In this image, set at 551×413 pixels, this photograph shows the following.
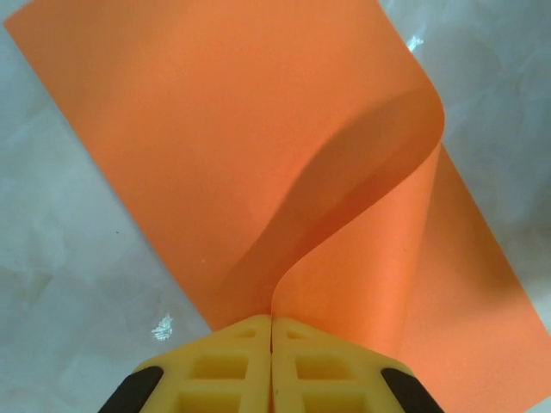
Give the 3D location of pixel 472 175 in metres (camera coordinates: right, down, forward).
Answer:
(0.066, -0.011, 0.110)

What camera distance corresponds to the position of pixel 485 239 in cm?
11.1

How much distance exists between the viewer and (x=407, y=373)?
63 millimetres

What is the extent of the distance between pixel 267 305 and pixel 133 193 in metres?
0.055

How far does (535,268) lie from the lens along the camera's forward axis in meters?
0.114

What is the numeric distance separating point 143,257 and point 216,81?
0.194ft

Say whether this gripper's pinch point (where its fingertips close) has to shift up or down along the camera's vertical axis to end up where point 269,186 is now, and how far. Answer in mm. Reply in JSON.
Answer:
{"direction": "up", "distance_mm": 42}

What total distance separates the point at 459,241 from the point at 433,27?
0.226ft

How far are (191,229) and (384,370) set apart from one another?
67 millimetres

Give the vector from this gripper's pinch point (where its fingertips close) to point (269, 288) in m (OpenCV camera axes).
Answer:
(-0.001, -0.009, 0.016)

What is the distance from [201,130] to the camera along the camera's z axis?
103mm

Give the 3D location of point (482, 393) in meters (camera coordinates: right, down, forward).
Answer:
(0.074, 0.064, 0.116)

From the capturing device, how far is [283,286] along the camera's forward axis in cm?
10.6

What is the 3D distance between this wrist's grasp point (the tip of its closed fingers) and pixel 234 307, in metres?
0.020

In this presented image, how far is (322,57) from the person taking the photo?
0.103 meters

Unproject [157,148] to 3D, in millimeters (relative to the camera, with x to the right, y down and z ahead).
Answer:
(-34, -19, 103)

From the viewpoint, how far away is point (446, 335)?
114 millimetres

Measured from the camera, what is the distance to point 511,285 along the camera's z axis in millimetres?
113

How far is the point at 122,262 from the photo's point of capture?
10.6 centimetres

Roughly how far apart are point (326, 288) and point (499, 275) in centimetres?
6.0

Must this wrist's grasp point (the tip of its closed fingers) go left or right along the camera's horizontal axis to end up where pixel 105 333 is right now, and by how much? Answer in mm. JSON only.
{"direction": "left", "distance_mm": 54}

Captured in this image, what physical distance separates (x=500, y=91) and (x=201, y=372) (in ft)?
0.395
